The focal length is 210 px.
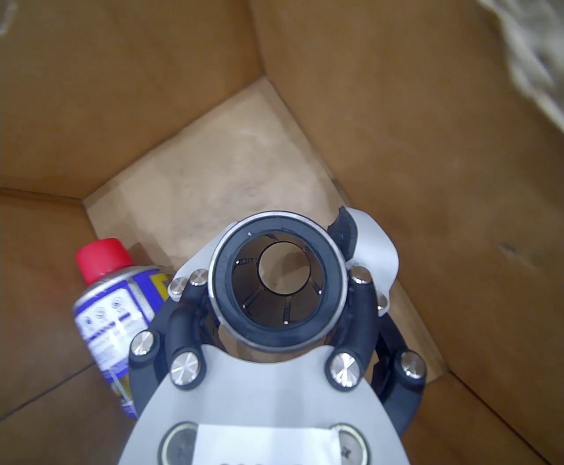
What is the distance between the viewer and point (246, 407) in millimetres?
52

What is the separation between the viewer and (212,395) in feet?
0.181

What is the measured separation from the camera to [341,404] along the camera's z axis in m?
0.052

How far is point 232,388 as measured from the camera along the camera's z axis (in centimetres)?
5.6

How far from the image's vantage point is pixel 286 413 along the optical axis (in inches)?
2.00

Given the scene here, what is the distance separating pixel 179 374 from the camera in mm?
57

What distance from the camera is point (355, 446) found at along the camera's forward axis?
4.6 centimetres

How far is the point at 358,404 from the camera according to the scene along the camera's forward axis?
53 millimetres

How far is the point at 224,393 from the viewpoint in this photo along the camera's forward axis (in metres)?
0.055
